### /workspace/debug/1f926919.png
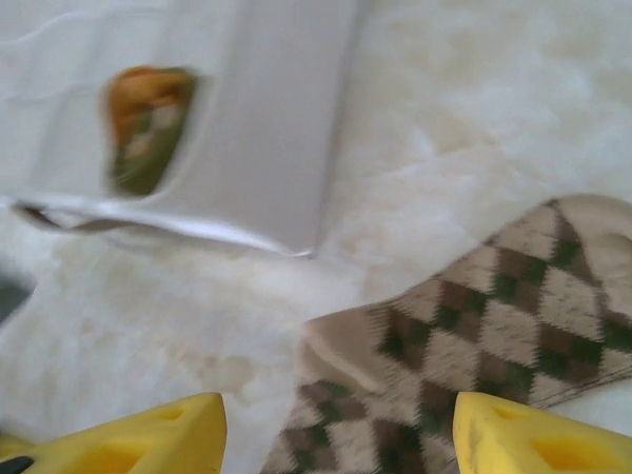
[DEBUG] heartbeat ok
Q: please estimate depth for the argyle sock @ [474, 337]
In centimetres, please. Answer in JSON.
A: {"result_cm": 20.2}
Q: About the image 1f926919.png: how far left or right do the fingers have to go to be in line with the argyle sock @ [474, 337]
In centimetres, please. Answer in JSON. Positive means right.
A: {"right_cm": 6.7}
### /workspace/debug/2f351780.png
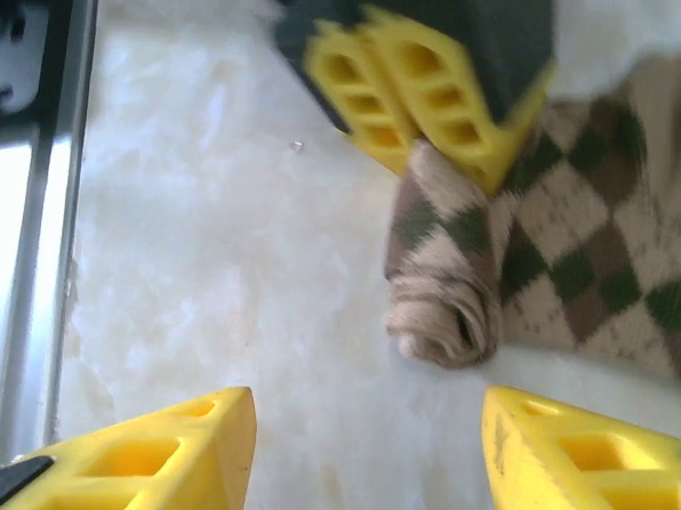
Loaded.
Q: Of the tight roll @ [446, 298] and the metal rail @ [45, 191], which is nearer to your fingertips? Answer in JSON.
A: {"result": "tight roll"}
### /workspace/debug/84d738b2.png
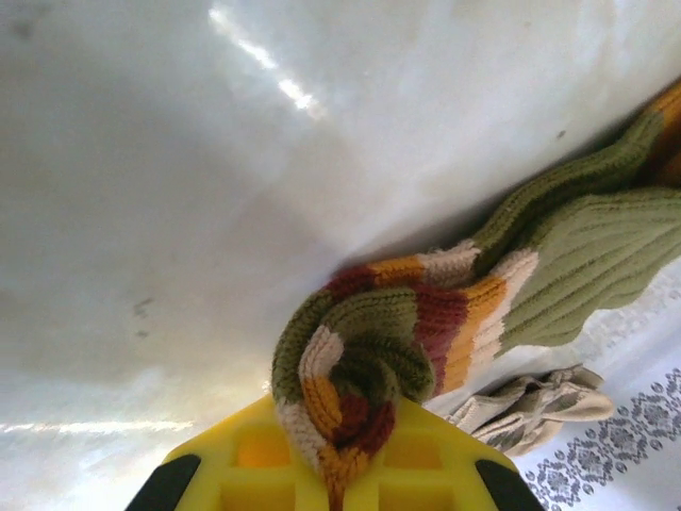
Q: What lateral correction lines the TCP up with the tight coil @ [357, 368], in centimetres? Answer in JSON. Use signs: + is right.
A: {"right_cm": 0.4}
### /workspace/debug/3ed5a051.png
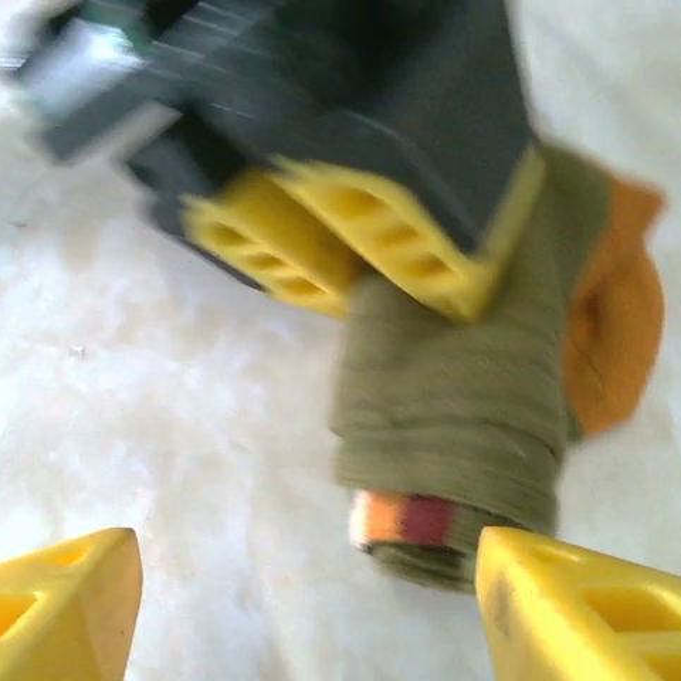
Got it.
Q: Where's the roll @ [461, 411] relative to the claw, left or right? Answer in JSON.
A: {"result": "right"}
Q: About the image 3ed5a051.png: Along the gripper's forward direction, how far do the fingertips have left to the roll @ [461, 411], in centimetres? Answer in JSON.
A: {"result_cm": 3.2}
